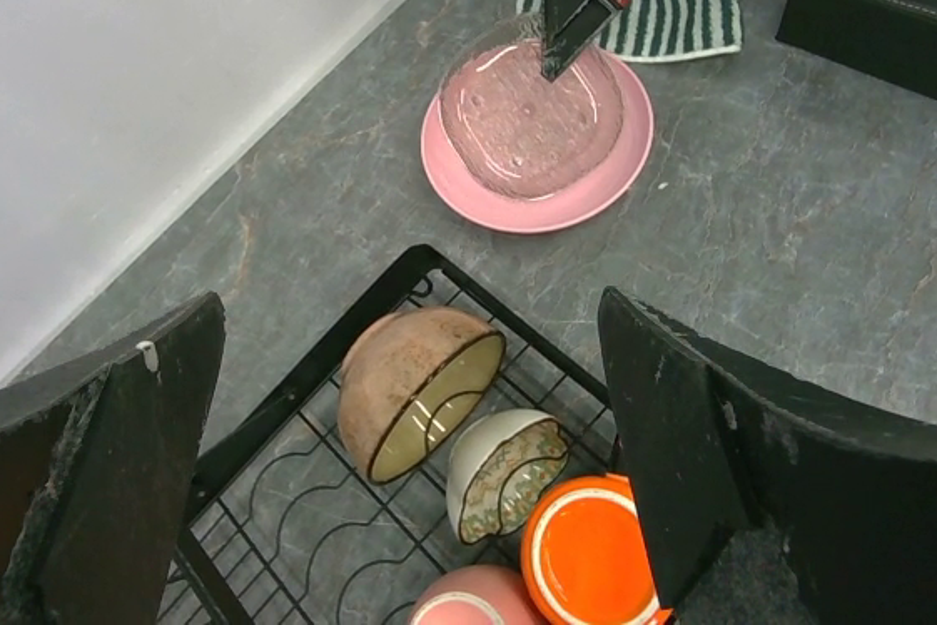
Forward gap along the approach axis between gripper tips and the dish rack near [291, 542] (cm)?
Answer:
About 4.6cm
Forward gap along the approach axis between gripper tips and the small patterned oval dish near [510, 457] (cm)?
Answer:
About 6.8cm
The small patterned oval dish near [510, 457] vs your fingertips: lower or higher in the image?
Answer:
Lower
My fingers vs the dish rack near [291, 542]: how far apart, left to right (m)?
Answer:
Left: 0.091m
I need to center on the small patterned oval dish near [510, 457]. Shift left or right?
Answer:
Right
